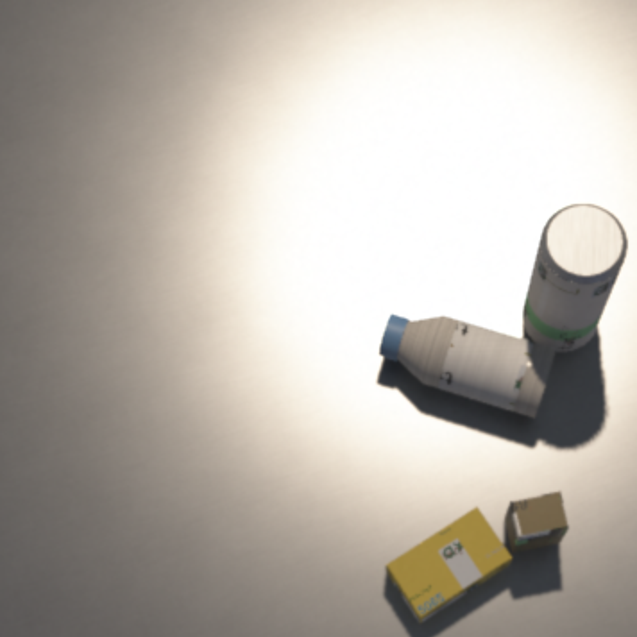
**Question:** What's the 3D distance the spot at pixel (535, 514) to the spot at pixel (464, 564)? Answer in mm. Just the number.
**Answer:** 58

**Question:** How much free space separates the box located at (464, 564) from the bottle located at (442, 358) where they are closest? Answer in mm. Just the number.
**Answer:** 70

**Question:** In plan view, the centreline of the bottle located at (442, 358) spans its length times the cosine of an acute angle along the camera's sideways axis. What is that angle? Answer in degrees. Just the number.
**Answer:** 19

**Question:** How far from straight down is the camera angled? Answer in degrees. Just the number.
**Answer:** 20

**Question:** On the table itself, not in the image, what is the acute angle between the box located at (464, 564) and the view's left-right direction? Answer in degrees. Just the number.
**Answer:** 32

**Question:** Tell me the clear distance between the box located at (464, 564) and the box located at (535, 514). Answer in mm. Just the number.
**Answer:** 6

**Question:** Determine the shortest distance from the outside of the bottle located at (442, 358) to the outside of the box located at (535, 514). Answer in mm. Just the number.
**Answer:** 58

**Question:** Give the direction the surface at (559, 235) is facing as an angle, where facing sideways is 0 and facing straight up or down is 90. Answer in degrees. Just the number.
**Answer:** 89

